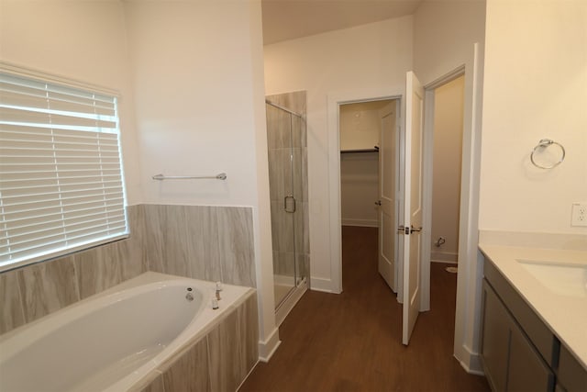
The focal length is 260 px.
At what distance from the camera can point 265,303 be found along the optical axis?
79.2 inches

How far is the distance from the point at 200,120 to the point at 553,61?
2.24 m

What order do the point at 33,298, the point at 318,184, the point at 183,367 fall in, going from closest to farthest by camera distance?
the point at 183,367
the point at 33,298
the point at 318,184

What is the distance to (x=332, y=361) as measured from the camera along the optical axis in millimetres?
1928

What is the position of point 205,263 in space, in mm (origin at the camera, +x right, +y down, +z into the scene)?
(-702, 537, 2105)

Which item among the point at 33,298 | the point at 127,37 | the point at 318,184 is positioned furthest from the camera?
the point at 318,184

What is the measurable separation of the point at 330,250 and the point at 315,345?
102 cm

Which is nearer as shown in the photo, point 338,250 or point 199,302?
point 199,302

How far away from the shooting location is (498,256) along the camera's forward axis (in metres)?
1.51

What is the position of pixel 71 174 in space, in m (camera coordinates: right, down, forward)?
(-1.53, -0.15, 1.81)

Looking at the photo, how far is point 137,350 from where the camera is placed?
75.4 inches

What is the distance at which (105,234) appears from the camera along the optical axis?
2.05m

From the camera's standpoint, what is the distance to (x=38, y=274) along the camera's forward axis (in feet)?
5.32

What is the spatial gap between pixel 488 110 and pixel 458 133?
2.07m

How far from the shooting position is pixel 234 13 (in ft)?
5.86

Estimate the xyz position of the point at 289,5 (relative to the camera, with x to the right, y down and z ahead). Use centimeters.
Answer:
(-3, -161, 222)

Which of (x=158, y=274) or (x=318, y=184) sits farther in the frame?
(x=318, y=184)

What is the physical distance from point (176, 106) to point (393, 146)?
2031mm

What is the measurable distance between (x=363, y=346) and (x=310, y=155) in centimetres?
184

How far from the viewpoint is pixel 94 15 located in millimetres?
1916

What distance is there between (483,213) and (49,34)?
9.78 ft

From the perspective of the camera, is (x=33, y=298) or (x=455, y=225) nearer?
(x=33, y=298)

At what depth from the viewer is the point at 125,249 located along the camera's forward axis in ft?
7.05
